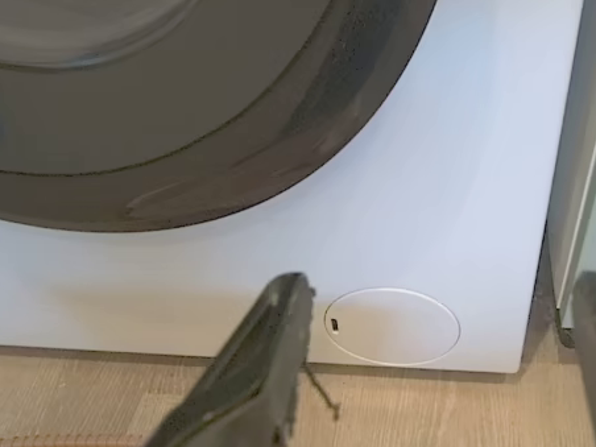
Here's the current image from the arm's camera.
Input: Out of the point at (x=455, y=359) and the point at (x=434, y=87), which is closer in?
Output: Should be the point at (x=434, y=87).
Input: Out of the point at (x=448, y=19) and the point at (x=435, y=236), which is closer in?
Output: Should be the point at (x=448, y=19).
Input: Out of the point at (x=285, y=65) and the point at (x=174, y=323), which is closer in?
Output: Should be the point at (x=285, y=65).
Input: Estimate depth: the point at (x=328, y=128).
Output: Roughly 13.7 inches from the viewpoint.
